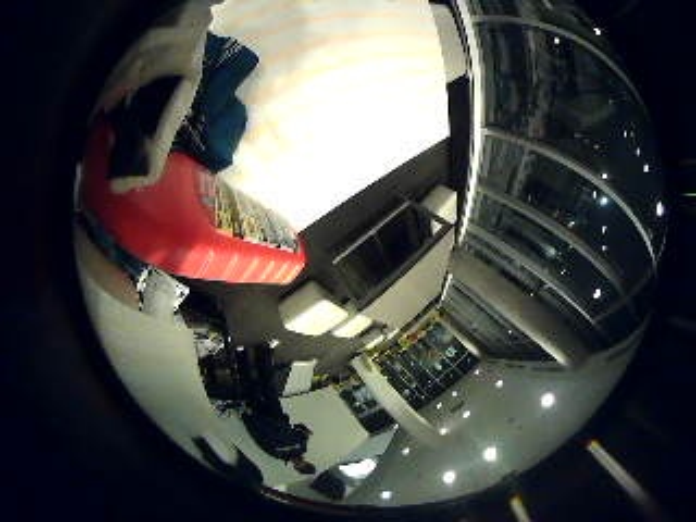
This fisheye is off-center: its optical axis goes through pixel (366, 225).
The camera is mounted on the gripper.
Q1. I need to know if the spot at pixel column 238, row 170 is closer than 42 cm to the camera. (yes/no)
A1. Yes

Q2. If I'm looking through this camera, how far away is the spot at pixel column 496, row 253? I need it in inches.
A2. About 102.8 in

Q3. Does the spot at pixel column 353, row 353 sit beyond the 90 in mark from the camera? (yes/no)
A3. Yes

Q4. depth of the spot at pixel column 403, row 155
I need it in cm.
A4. About 54.6 cm

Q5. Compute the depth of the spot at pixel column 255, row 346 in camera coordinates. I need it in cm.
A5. About 141.3 cm

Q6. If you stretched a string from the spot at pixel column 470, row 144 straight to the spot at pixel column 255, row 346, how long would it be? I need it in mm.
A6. About 3589 mm

